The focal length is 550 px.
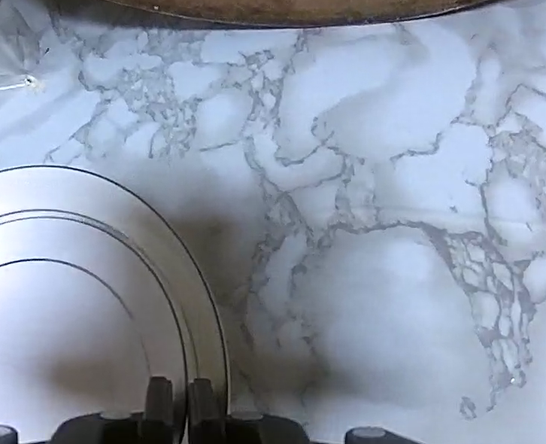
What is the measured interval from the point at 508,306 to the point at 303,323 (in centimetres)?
7.7

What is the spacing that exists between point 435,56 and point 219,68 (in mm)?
108

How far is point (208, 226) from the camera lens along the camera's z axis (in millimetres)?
233

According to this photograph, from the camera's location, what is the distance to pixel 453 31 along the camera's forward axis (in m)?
0.261

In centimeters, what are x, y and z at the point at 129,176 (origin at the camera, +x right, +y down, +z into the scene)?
(-6.6, -2.2, 25.5)

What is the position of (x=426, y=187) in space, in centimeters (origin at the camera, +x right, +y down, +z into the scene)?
(6.3, -1.4, 22.2)

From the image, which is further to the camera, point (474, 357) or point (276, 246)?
point (276, 246)

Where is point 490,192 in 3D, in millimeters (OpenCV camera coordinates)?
(89, -13, 215)

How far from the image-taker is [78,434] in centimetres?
8.7

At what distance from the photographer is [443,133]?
233 millimetres

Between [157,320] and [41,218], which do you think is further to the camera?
[41,218]

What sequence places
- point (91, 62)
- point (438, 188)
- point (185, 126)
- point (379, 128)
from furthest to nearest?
1. point (91, 62)
2. point (185, 126)
3. point (379, 128)
4. point (438, 188)

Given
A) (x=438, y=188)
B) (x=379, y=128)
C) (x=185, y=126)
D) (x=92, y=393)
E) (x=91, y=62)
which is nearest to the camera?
(x=92, y=393)

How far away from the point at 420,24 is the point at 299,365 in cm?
18.0

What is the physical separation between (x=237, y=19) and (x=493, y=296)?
18.2cm

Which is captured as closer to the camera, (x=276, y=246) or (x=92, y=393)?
(x=92, y=393)

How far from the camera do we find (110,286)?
18.0 centimetres

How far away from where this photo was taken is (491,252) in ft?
0.665

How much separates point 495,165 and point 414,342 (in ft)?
0.273

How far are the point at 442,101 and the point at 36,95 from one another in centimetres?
22.3

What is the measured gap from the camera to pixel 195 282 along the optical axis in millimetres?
170

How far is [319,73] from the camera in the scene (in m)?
0.263

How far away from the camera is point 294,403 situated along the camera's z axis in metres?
0.189
